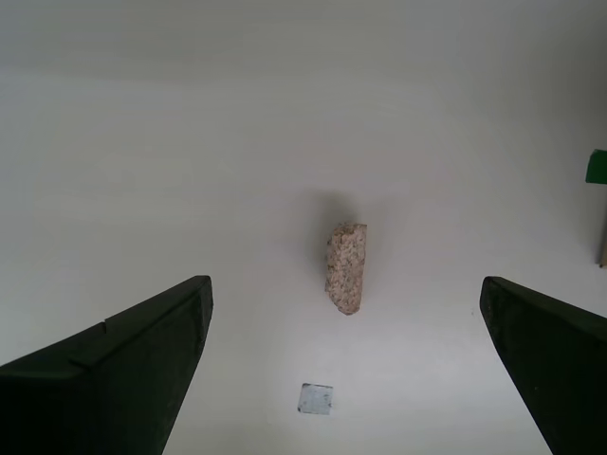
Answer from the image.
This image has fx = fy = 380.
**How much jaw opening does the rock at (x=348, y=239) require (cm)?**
2.3 cm

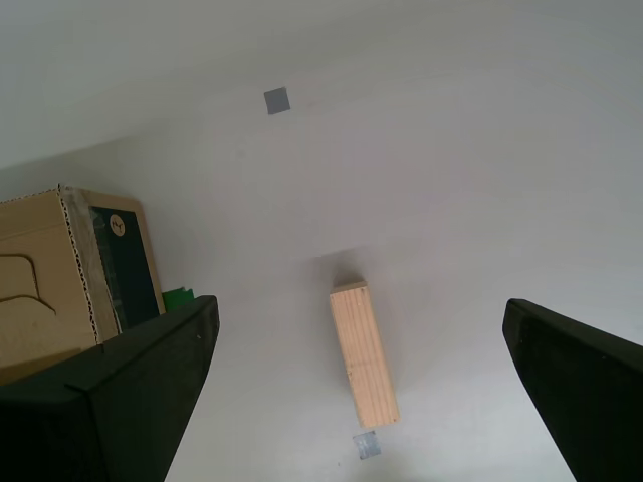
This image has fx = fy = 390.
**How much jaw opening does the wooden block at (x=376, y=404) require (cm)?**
3.4 cm

